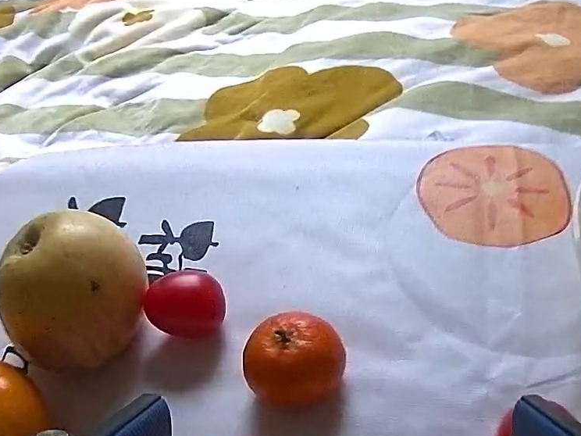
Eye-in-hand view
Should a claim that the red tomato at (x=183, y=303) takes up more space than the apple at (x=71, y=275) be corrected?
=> yes
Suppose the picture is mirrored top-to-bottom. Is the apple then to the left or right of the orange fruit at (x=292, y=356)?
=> left
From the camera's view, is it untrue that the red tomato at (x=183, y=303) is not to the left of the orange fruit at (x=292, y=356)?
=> yes
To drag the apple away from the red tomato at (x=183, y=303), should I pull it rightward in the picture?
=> no
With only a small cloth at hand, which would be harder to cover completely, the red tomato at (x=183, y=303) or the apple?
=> the apple
